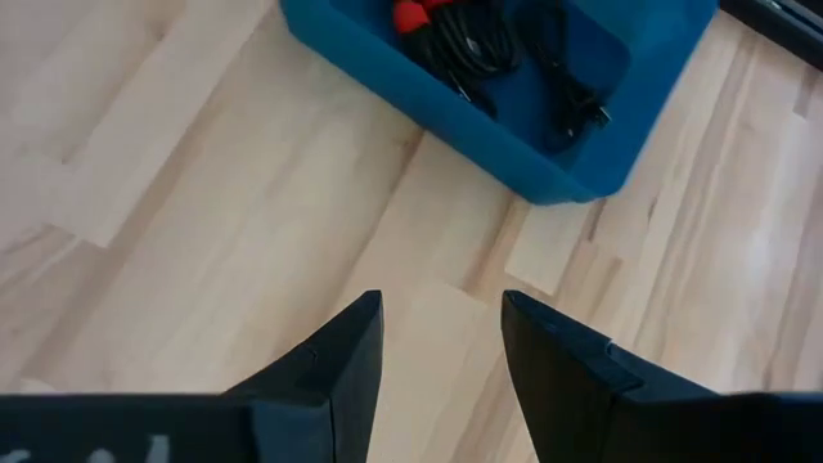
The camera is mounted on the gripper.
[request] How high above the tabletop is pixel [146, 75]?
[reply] 0 millimeters.
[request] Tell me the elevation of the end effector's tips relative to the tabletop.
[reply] 173 millimeters.
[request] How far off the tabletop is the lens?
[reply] 280 millimeters.
